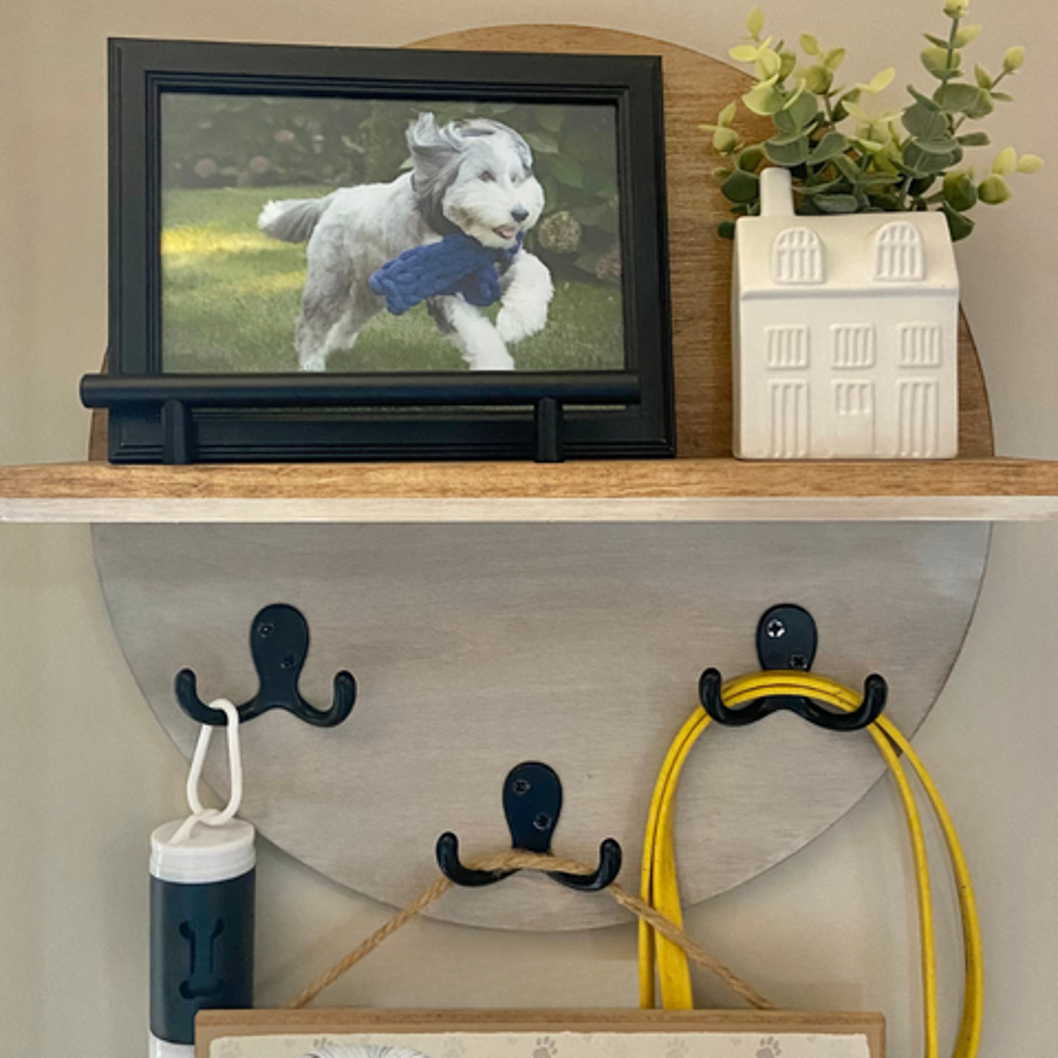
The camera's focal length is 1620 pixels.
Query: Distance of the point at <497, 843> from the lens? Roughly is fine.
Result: The depth is 26 inches.
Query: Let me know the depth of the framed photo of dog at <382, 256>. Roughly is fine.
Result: Approximately 24 inches.
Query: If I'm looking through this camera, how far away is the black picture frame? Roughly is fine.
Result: Around 22 inches.
